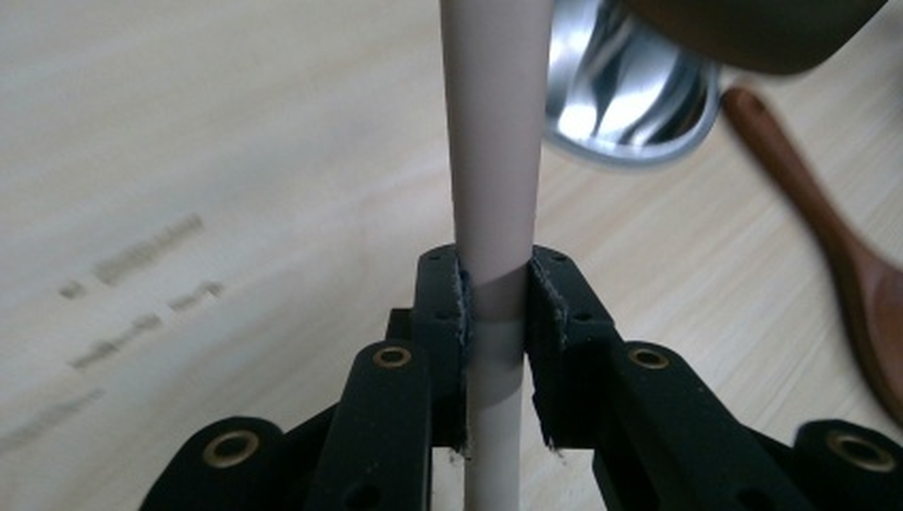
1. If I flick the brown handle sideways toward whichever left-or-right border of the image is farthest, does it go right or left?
left
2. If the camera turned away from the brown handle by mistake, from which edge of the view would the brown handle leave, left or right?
right
